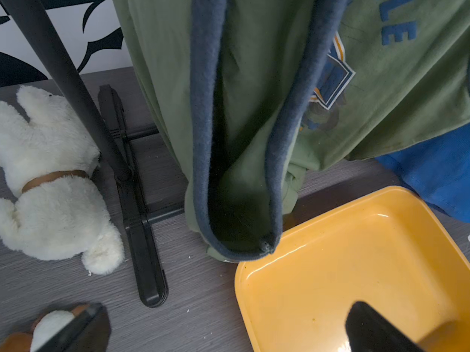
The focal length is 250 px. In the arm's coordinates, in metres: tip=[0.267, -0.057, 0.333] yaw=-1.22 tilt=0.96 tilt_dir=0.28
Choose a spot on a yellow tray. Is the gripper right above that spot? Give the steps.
Yellow tray: pixel (378, 253)
Spot straight below the gripper: (204, 318)
Gap right in the picture ≈ 0.301 m
Gap up in the picture ≈ 0.092 m
Picture right, in the arm's axes = (cos(yaw), sin(yaw)) = (cos(-1.22), sin(-1.22)) = (0.344, -0.939)
Picture up, in the arm's axes = (-sin(yaw), cos(yaw)) = (0.939, 0.344)
Move = gap right × picture right + gap up × picture up = 0.301 × (0.344, -0.939) + 0.092 × (0.939, 0.344) = (0.190, -0.251) m
Goal = tip + move = (0.267, -0.057) + (0.190, -0.251) = (0.457, -0.308) m
Length of the move = √(0.190² + (-0.251)²) = 0.315 m
Lined up (within 0.02 m)? 0.315 ≥ 0.02, so no
